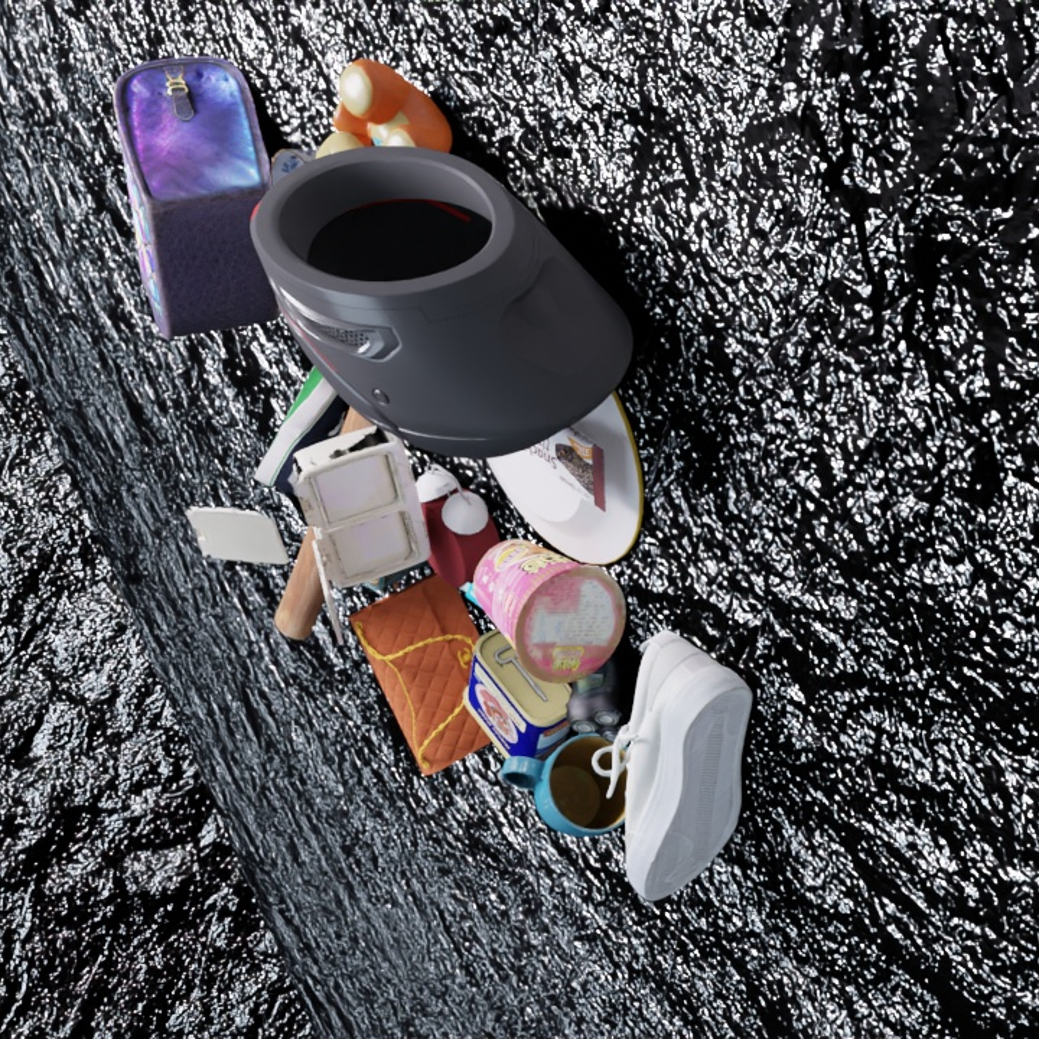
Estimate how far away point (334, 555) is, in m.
1.056
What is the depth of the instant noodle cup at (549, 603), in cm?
106.0
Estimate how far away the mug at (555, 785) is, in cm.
116.0
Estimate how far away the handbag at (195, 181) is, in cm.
126.1
